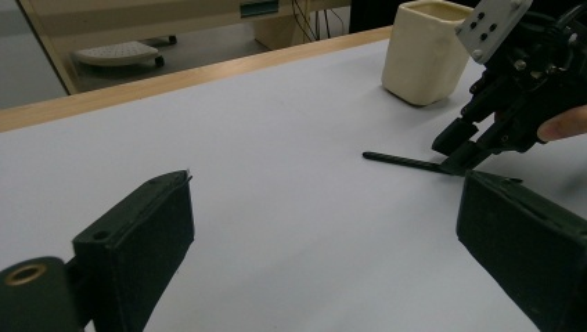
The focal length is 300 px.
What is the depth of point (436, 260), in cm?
22.9
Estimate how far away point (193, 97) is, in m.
0.389
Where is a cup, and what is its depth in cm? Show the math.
Location: (427, 58)
Edges: (390, 43), (467, 61)
Span in pixels = sqrt((467 - 390)**2 + (61 - 43)**2) = 79 px
Actual span ~ 9.5 cm
Depth = focal length * actual span / span in pixels = 300 * 9.5 / 79 = 36.1 cm
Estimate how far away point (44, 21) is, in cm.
105.9
